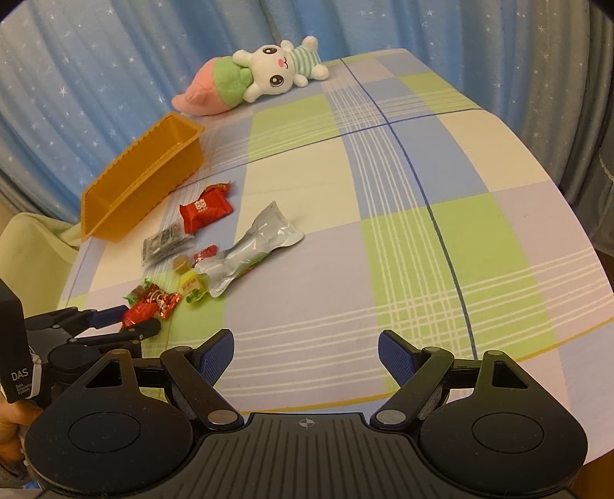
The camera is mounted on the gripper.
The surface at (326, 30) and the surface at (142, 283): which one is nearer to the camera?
surface at (142, 283)
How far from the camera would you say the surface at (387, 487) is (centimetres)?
3.7
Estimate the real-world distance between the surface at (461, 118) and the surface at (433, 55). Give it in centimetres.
56.9
